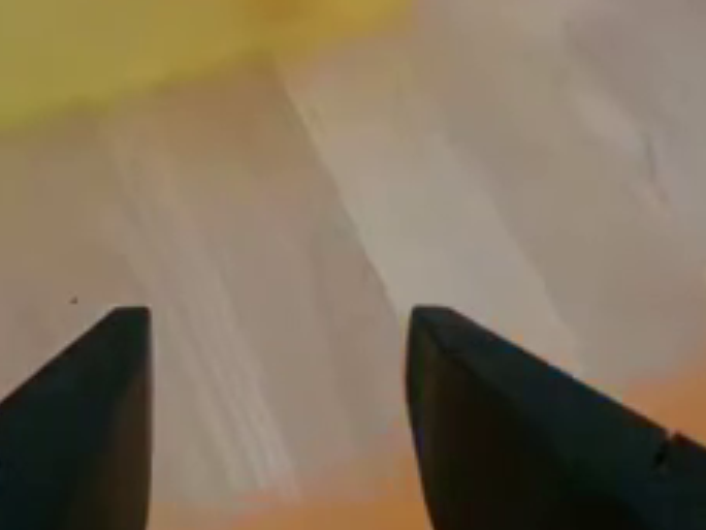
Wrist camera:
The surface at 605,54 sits forty centimetres from the camera.
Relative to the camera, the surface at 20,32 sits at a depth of thirty-three centimetres.
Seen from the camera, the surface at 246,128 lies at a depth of thirty-seven centimetres.
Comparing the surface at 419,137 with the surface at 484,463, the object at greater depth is the surface at 419,137.
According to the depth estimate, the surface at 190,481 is twenty-nine centimetres from the camera.
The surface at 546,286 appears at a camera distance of thirty-three centimetres.
